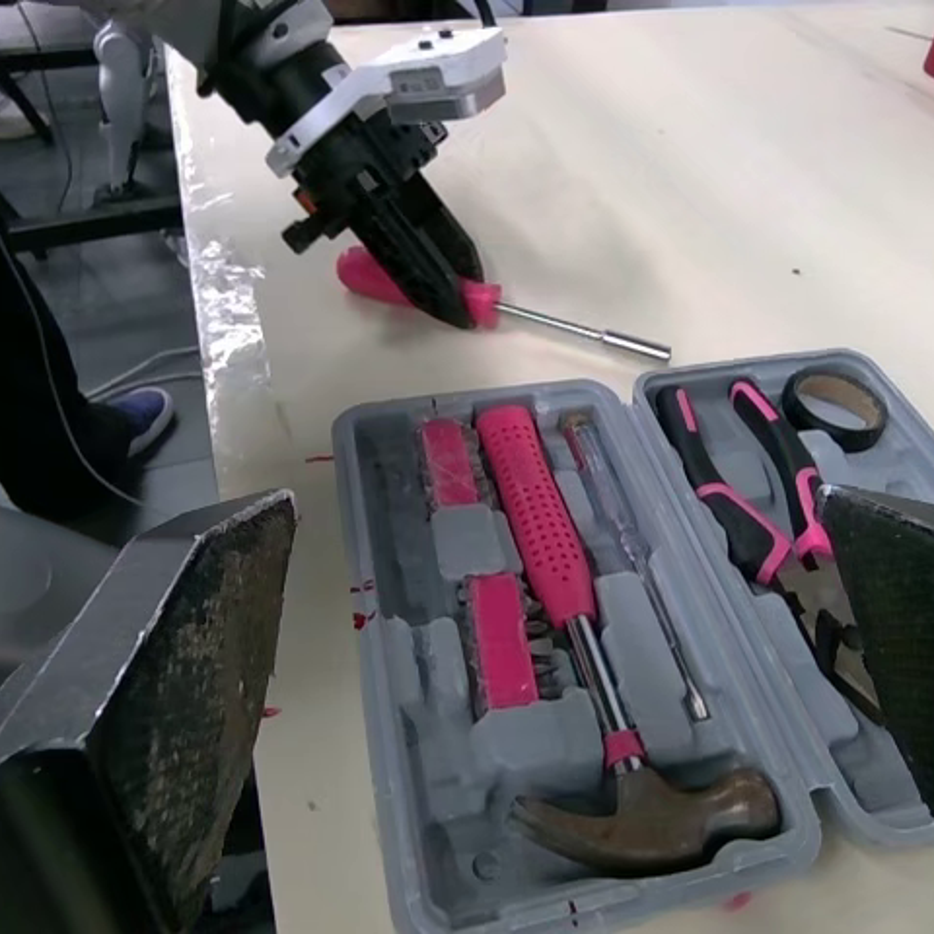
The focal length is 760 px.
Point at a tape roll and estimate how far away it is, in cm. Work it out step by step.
Pixel: (845, 394)
Edge pixels: (786, 383), (882, 429)
Size in the image = √((882 − 786)² + (429 − 383)²) = 106 px
Actual size ≈ 4.3 cm
Distance from the camera = focal length × actual size ÷ size in the image = 760 × 4.3 ÷ 106 = 30.8 cm
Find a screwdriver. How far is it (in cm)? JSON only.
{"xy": [360, 273], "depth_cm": 37.2}
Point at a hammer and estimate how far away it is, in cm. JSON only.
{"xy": [660, 831], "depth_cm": 20.6}
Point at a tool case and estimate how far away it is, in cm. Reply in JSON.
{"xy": [452, 767], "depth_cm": 22.1}
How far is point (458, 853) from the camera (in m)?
0.206
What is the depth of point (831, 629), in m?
0.250
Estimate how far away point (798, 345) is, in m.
0.373
